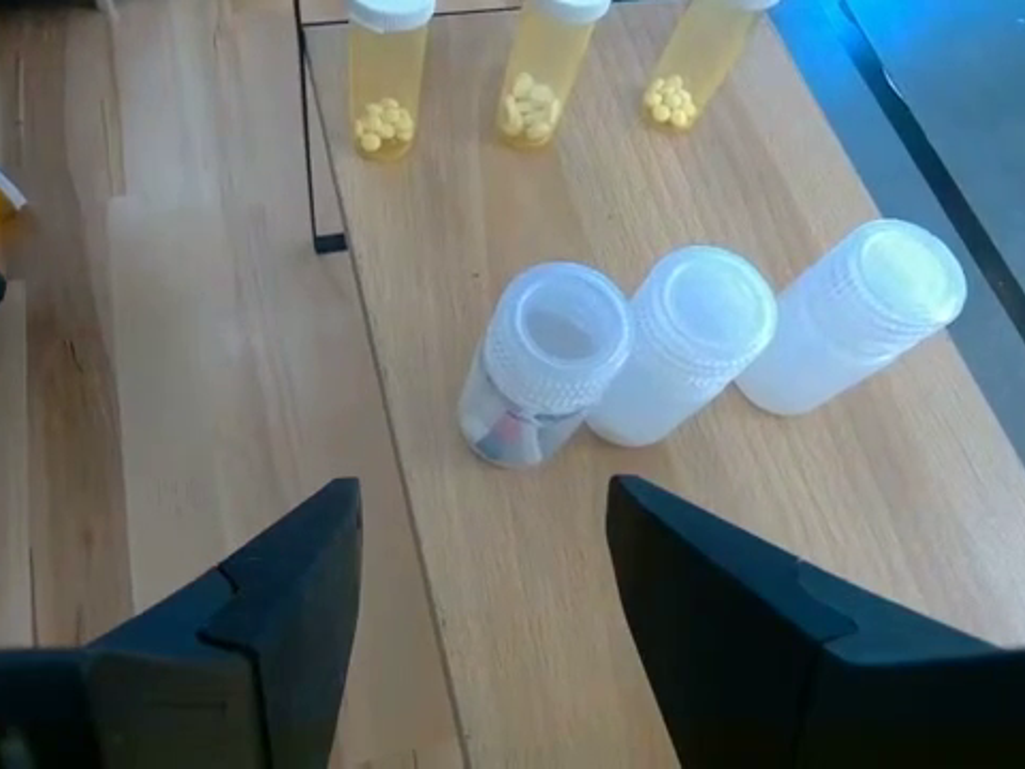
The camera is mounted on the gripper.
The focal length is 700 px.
distance camera the cap at (560, 334)
Answer:
~15.3cm
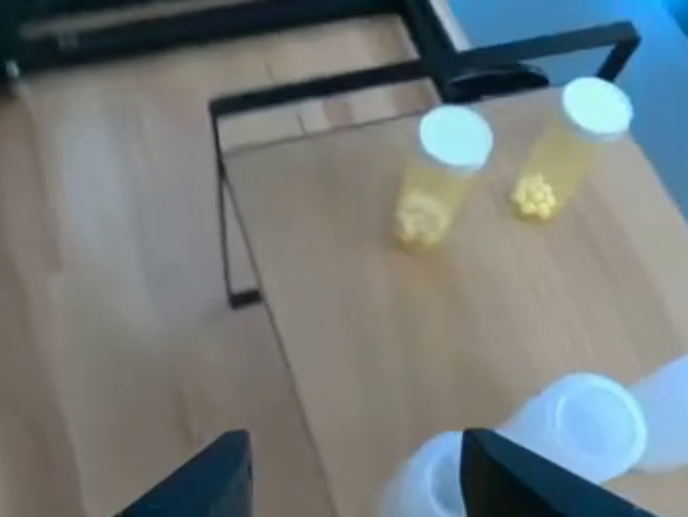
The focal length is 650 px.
distance camera the white cap at (597, 102)
Answer:
~24.0cm
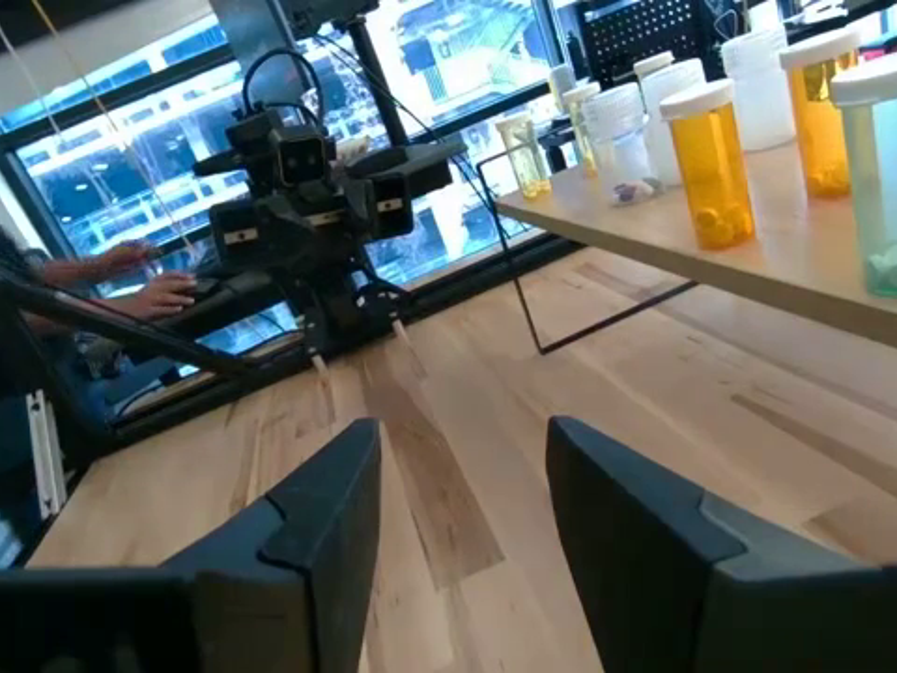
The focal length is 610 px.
distance camera the yellow bottle at (696, 111)
Answer:
~22.0cm
